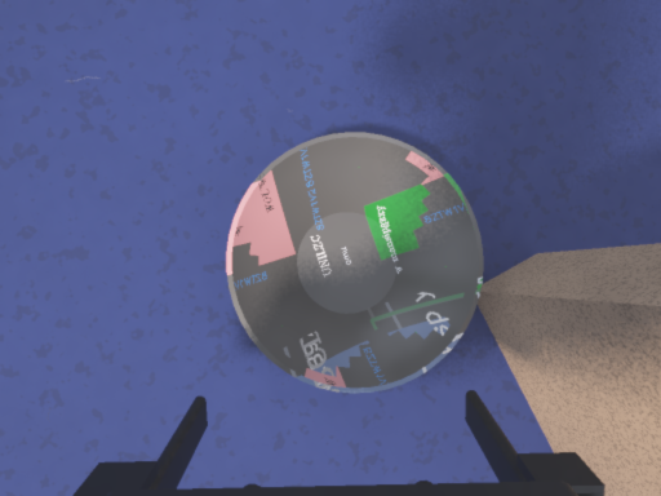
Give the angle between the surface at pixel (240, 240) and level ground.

around 53 deg

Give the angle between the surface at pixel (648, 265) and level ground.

around 90 deg

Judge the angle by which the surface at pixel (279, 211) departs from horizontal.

around 46 deg

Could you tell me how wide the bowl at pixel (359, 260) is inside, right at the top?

around 0.098 m

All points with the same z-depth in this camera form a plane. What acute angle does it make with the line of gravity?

around 82 deg

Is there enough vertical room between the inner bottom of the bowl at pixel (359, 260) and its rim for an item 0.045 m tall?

no

